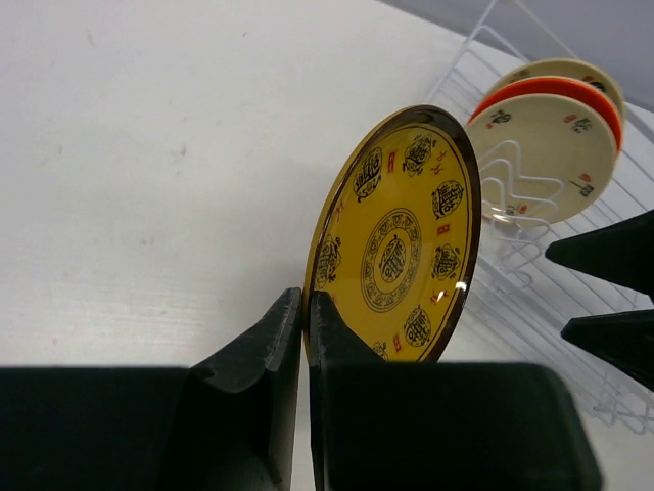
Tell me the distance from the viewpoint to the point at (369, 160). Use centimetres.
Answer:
About 16.8 cm.
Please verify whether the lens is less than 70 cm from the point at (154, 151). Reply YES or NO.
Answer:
YES
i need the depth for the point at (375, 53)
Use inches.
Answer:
Its depth is about 19.1 in.
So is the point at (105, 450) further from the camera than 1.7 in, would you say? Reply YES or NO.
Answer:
NO
